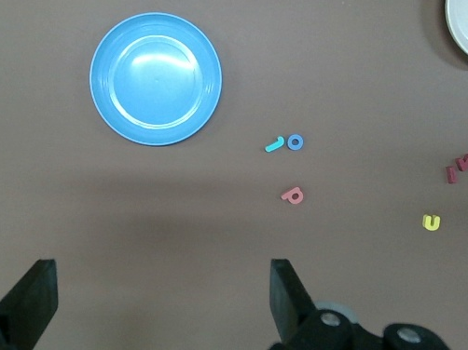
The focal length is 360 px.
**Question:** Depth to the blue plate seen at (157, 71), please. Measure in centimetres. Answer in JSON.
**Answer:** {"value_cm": 55.6}

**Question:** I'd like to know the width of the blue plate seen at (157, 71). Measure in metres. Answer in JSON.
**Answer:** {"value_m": 0.198}

